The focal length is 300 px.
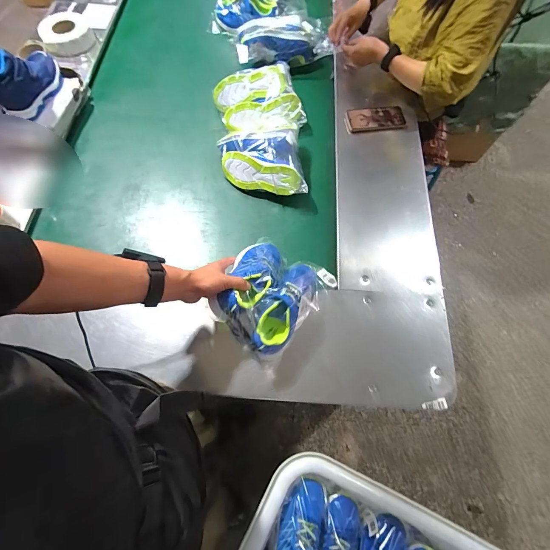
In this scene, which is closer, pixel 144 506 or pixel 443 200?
pixel 144 506

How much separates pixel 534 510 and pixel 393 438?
533mm

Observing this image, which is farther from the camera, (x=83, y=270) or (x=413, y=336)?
(x=413, y=336)

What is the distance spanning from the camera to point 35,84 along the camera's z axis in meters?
0.794

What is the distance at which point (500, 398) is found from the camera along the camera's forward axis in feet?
4.083

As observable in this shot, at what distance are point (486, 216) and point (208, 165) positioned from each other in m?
1.510

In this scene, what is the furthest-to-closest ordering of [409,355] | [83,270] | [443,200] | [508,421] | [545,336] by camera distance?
[443,200] > [545,336] > [508,421] > [409,355] > [83,270]

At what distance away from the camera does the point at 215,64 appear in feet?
3.468

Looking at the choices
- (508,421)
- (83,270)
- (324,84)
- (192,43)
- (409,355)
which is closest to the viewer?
(83,270)

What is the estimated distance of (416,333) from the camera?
65.4 cm

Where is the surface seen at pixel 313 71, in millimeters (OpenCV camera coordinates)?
(129, -681, 998)

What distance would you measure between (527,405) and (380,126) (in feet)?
4.204

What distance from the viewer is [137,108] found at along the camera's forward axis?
0.939m

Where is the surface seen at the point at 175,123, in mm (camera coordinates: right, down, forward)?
(-310, -475, 931)

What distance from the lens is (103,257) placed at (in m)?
0.430

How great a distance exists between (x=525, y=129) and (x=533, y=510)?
6.750ft

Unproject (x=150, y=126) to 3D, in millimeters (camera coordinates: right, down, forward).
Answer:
(-383, -458, 918)

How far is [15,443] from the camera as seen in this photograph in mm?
219

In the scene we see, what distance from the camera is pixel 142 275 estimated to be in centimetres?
46.1

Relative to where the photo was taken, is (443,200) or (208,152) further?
(443,200)

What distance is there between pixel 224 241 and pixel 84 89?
0.695 metres

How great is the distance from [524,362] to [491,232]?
0.655 m

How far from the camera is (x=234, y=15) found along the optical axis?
3.503 feet
